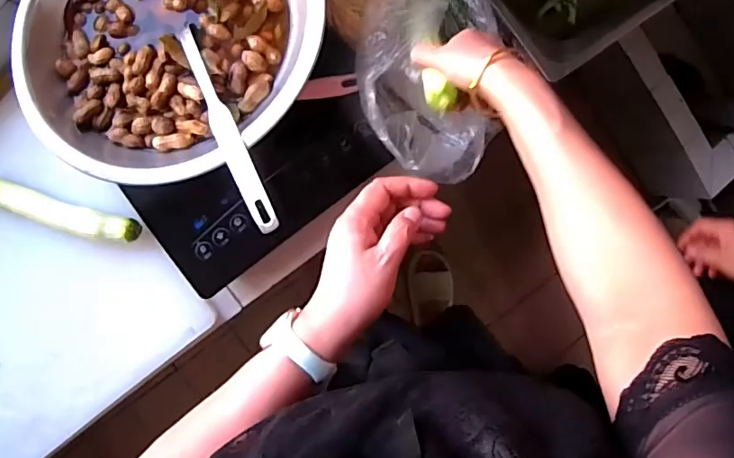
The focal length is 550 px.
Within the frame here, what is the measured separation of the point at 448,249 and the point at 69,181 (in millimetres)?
983

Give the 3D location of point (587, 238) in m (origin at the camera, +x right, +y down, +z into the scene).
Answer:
(0.156, 0.005, 0.371)

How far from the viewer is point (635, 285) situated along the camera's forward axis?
1.125 ft

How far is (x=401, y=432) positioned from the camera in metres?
0.30

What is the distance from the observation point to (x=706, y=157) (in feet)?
3.88

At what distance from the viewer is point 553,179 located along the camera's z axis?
395 mm

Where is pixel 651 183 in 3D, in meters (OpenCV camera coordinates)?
(0.887, -0.156, 1.562)

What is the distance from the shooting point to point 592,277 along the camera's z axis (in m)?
0.37

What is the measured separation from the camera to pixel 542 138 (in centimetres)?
40.4

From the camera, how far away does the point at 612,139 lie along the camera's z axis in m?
1.63

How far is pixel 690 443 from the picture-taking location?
0.781 ft

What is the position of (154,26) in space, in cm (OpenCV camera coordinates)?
(-22.8, -22.4, 54.1)

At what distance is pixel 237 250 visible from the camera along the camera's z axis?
0.60 metres
